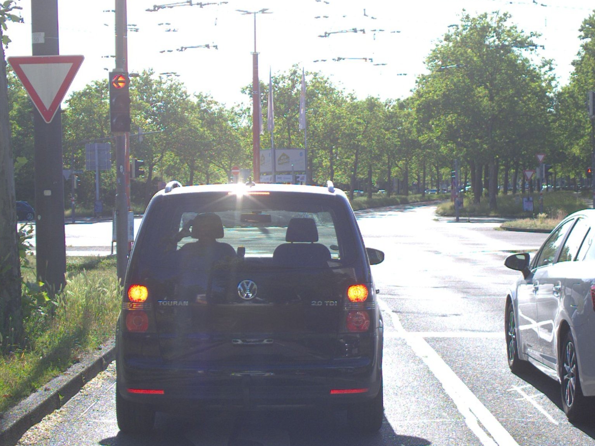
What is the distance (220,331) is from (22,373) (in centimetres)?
272

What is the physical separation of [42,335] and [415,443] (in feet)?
15.7

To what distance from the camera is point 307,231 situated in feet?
27.0

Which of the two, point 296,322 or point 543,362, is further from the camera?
point 543,362

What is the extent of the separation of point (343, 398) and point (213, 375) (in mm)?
790

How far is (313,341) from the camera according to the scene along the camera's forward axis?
7.99 m

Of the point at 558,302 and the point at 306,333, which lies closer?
the point at 306,333

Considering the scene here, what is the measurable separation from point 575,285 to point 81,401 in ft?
12.4

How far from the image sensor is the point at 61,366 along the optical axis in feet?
36.0

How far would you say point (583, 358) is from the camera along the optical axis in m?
9.08

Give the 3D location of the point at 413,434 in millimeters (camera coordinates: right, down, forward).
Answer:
(752, 1364, 8618)

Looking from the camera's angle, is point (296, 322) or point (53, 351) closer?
point (296, 322)

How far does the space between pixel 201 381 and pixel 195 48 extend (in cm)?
2569

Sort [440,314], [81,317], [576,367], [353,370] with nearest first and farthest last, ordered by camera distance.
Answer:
[353,370] → [576,367] → [81,317] → [440,314]

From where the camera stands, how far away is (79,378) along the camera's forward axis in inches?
413

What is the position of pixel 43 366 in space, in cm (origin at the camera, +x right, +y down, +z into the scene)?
(-202, 113, 1056)

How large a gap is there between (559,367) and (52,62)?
7091mm

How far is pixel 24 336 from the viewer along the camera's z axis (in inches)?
482

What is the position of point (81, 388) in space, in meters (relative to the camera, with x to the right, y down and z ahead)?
(-1.65, 1.25, 10.15)

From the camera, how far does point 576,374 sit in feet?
30.4

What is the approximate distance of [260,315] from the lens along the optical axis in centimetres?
803

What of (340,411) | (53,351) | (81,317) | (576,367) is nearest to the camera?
(340,411)

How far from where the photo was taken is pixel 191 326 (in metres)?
8.04
